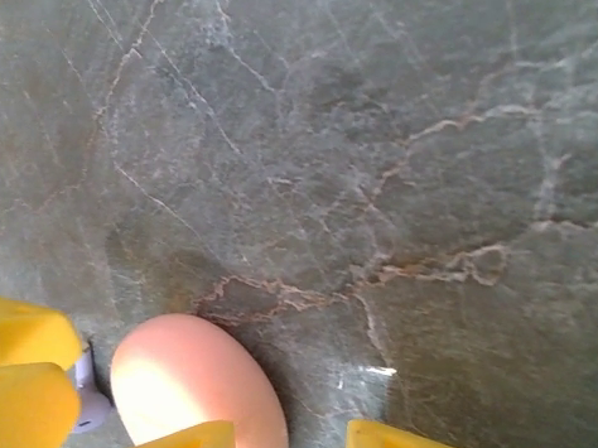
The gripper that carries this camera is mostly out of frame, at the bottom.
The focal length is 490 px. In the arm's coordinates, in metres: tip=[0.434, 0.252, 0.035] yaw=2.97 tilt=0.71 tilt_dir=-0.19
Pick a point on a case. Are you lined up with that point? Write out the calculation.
Case: at (188, 386)
Where the gripper would land if lowered straight down: (333, 403)
Gap right in the image ≈ -0.022 m
Gap up in the image ≈ 0.004 m
Image right, in the arm's axes = (cos(yaw), sin(yaw)) = (cos(2.97), sin(2.97)) = (-0.985, 0.171)
Image up, in the arm's axes = (-sin(yaw), cos(yaw)) = (-0.171, -0.985)
Move = gap right × image right + gap up × image up = -0.022 × (-0.985, 0.171) + 0.004 × (-0.171, -0.985) = (0.021, -0.008) m
Goal = tip + move = (0.434, 0.252) + (0.021, -0.008) = (0.455, 0.244) m
Distance to move = √(0.021² + (-0.008)²) = 0.022 m
Lined up (within 0.02 m)? 0.022 ≥ 0.02, so no
